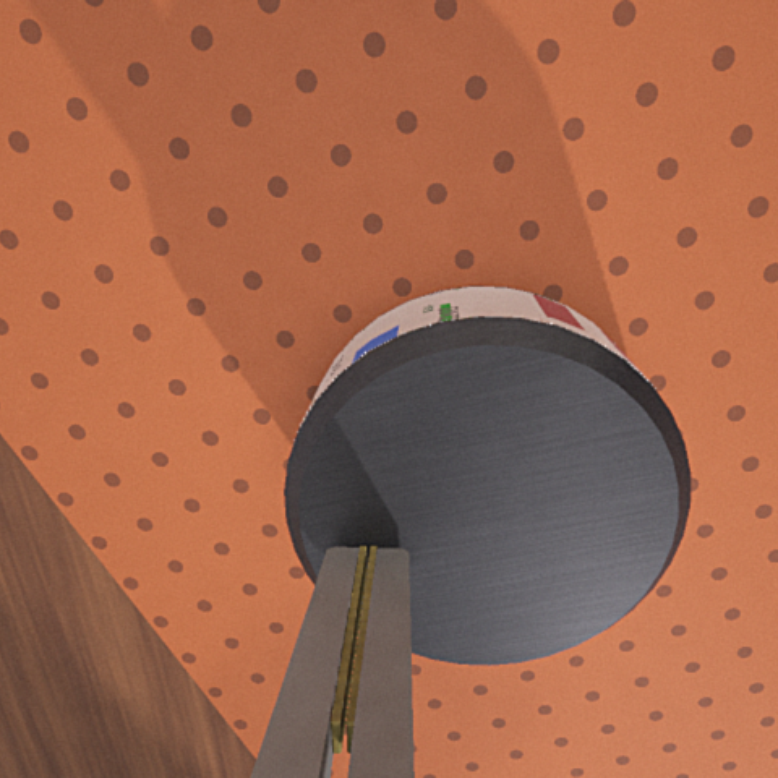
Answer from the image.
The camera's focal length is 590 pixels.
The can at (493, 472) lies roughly 0.033 metres from the fingertips.
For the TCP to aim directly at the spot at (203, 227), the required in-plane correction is 0.039 metres to the left and 0.062 metres up.
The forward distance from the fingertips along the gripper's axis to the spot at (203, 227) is 0.037 metres.
